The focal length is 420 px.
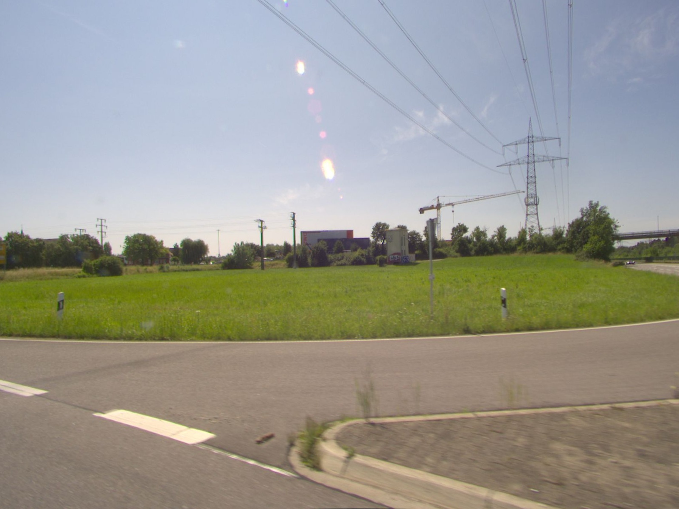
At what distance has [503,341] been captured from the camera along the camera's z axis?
27.9ft

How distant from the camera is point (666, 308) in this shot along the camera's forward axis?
1263cm

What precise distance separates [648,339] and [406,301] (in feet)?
36.1

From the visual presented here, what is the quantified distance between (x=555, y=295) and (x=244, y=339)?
18632 millimetres

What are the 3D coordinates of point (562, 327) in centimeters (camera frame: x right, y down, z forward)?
(567, 179, 1034)

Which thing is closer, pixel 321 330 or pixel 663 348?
pixel 663 348

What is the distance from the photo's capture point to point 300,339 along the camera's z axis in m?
9.36

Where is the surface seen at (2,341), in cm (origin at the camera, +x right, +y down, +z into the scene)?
(-738, 183, 944)

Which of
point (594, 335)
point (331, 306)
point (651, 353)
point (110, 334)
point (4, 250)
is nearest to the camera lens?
point (651, 353)

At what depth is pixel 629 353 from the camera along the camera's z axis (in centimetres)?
706

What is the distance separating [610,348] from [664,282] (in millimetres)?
26704

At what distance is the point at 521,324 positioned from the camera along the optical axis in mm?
10098

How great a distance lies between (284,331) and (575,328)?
24.1 feet

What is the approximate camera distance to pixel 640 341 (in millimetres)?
8164

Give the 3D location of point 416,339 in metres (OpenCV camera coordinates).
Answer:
(1.71, 1.80, 9.10)

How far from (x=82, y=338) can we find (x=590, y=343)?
11.1 m

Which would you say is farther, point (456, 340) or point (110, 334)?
point (110, 334)

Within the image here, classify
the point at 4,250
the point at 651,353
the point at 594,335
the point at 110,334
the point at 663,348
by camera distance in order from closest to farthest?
the point at 651,353
the point at 663,348
the point at 594,335
the point at 110,334
the point at 4,250

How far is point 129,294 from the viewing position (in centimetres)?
2778

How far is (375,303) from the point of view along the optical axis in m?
19.0

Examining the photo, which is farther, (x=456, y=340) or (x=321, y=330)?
(x=321, y=330)

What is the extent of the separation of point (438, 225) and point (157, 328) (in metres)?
7.26

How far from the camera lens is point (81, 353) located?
7899mm
